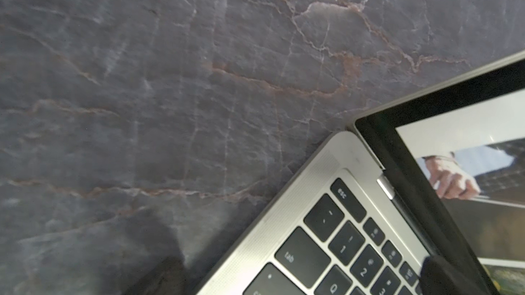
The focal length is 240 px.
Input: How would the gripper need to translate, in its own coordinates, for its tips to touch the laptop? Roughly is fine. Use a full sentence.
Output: My fingers reach the laptop once I move 1 cm right, 2 cm down and 1 cm forward.
